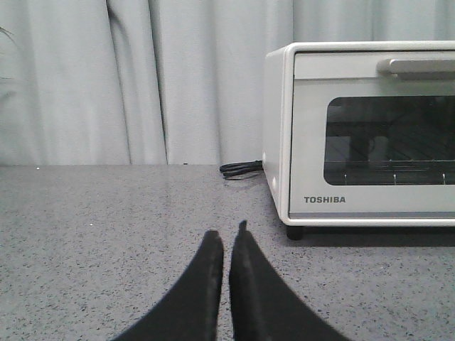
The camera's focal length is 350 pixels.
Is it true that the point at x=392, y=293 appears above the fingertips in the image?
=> No.
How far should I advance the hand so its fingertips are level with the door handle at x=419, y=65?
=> Roughly 20.0 cm.
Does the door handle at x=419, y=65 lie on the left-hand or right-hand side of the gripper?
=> I'm going with right.
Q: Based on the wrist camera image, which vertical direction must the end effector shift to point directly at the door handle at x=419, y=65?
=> Up.
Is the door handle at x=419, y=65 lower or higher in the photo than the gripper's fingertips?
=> The door handle at x=419, y=65 is higher in the photo.
